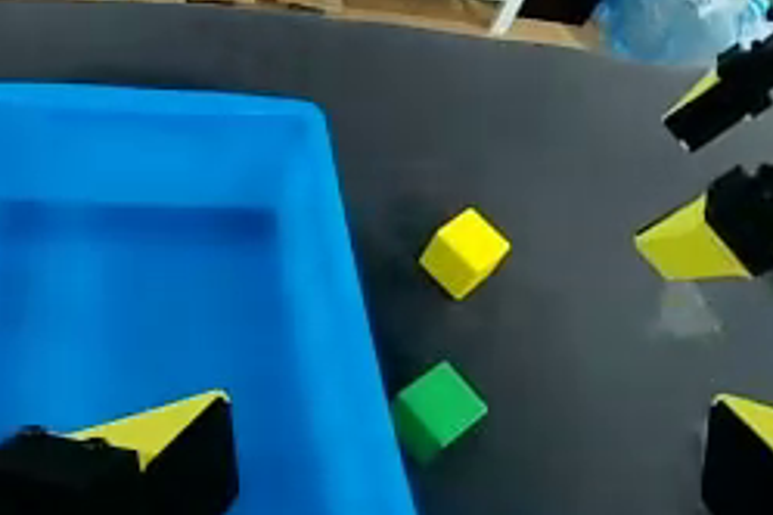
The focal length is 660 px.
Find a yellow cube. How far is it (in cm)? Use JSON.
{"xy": [470, 246], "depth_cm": 33.0}
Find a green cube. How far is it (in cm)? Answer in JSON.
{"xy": [433, 407], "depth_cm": 26.8}
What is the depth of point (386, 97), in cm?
42.7
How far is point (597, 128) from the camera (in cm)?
50.0
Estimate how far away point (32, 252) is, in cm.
25.4
